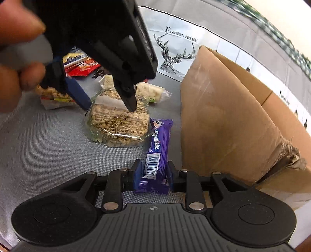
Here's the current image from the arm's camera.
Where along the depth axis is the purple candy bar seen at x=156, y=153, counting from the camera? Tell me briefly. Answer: It's about 143 millimetres away.
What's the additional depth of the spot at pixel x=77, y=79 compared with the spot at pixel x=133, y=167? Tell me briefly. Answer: My estimate is 146 millimetres.
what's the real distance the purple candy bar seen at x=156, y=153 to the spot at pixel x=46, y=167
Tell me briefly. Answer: They're about 123 millimetres apart.
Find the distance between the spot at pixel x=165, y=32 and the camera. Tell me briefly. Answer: I'd estimate 459 millimetres.
